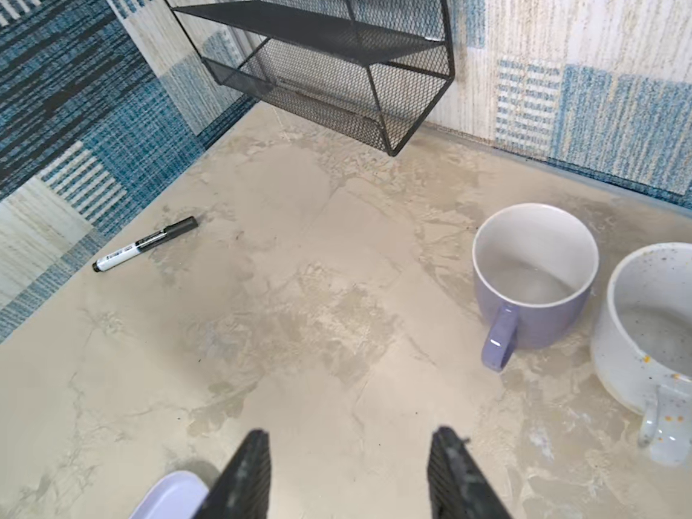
<question>From the camera's view, is it false that the shiny light blue mug is to the right of the gripper?</question>
<answer>no</answer>
<question>If I nudge the shiny light blue mug horizontally to decrease its separation from the gripper, does it move left or right?</question>
<answer>left</answer>
